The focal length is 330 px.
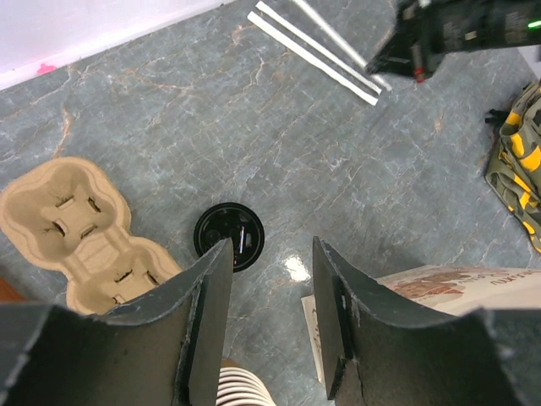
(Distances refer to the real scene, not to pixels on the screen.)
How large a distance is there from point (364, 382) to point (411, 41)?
1.383ft

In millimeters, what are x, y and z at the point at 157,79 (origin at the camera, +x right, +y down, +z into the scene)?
(-164, -173, 460)

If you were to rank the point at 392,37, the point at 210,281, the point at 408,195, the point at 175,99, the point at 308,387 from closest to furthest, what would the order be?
the point at 210,281
the point at 392,37
the point at 308,387
the point at 175,99
the point at 408,195

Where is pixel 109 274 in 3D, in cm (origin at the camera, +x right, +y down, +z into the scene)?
(-17.8, 7.6, 35.4)

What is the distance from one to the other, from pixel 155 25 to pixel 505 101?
61.6 centimetres

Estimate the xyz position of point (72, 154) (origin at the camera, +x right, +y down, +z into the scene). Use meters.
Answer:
(-0.258, -0.063, 0.417)

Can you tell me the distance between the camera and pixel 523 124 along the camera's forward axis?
527 mm

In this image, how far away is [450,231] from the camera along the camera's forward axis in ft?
1.726

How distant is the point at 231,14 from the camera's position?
505 mm

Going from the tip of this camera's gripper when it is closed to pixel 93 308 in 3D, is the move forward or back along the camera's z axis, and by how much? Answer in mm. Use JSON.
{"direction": "forward", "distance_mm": 183}

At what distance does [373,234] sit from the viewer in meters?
0.494

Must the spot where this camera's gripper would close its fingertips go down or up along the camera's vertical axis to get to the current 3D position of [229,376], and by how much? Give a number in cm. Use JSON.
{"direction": "down", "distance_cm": 14.1}

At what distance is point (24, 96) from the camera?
415 mm

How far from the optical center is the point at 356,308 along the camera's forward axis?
7.5cm

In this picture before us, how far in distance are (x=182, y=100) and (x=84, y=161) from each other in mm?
168

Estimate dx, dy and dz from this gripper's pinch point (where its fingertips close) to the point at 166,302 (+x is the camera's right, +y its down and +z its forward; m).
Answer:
(-0.025, 0.005, -0.070)

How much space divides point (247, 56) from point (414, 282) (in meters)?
0.391

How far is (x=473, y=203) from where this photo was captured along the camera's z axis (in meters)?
0.547

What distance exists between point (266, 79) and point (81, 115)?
0.853ft

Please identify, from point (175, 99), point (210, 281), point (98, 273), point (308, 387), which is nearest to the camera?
point (210, 281)

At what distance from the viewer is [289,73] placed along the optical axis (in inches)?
20.09

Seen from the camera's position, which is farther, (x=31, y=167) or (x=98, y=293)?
(x=31, y=167)

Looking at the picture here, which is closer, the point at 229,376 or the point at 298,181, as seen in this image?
the point at 229,376

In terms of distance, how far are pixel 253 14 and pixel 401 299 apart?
0.540 m

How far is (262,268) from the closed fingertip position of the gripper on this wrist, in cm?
30.5

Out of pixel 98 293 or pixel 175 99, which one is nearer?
pixel 98 293

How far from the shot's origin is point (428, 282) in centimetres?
35.1
